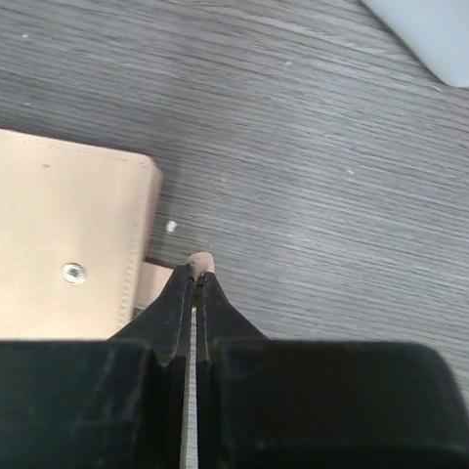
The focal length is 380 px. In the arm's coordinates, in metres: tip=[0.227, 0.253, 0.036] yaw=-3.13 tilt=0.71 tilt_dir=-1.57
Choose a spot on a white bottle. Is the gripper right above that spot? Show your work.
White bottle: at (461, 38)
Where the gripper would land: (195, 267)
Offset right in the picture ~ 0.098 m
Offset up in the picture ~ 0.091 m
Picture right, in the arm's axes = (cos(yaw), sin(yaw)) = (cos(-3.13), sin(-3.13)) = (-1.000, -0.012)
Picture up, in the arm's axes = (-sin(yaw), cos(yaw)) = (0.012, -1.000)
Move = offset right * picture right + offset up * picture up = 0.098 * (-1.000, -0.012) + 0.091 * (0.012, -1.000) = (-0.097, -0.092) m
New position = tip + move = (0.227, 0.253) + (-0.097, -0.092) = (0.130, 0.161) m
Length of the move = sqrt((-0.097)**2 + (-0.092)**2) = 0.134 m
Lined up (within 0.02 m)? 0.134 >= 0.02, so no
